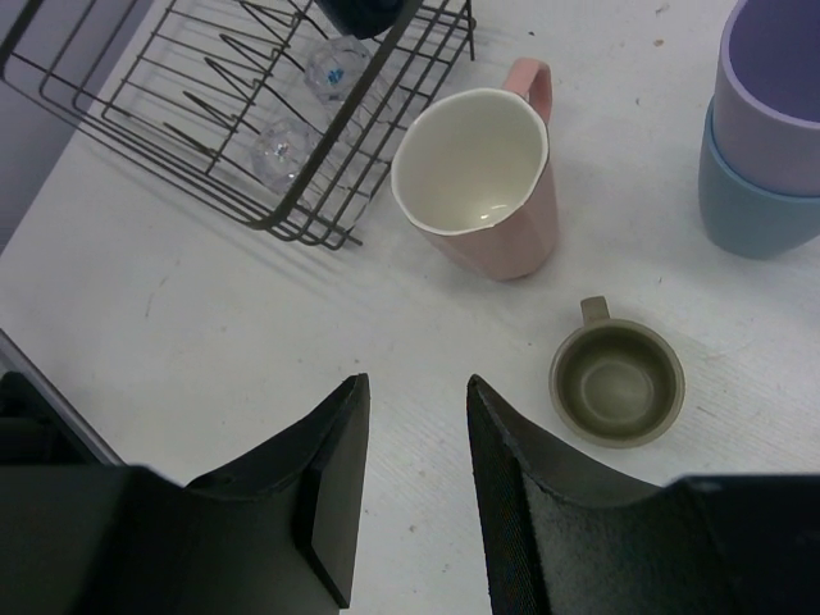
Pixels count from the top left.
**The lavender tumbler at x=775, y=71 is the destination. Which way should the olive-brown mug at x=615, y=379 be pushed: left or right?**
Right.

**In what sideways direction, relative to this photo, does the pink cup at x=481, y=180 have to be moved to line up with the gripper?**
Left.

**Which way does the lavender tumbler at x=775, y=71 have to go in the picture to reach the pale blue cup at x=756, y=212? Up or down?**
Down.

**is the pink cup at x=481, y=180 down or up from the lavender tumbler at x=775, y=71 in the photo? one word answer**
Down.

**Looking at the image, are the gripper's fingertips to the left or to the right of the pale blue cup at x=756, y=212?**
Left.

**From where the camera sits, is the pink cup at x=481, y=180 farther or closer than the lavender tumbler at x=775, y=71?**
Farther.

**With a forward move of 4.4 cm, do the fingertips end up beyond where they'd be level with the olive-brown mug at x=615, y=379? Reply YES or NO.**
NO.

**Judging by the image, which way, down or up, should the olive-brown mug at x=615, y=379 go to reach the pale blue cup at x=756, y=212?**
Up.

